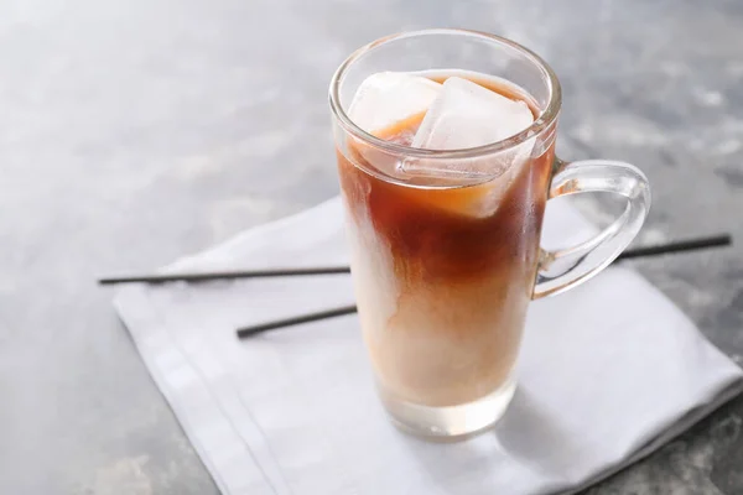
Determine whether the rim of glass seen at <461, 152> or the glass mug handle seen at <607, 240> is closer to the camera.
Answer: rim of glass
Depth of the ice cube seen at <467, 131> from the viewer? Report lengths in centimeters. Leave out the unit.
Answer: 42.9
If you measured straight from the rim of glass seen at <461, 152> to the ice cube seen at <467, 131> with a ruler, what would you get? Report lengths in centimeters. Leave out the unit.
Answer: 1.9
Depth reading at the glass mug seen at <460, 234>? Report lengths in centimeters. Leave out the unit.
Answer: 43.5
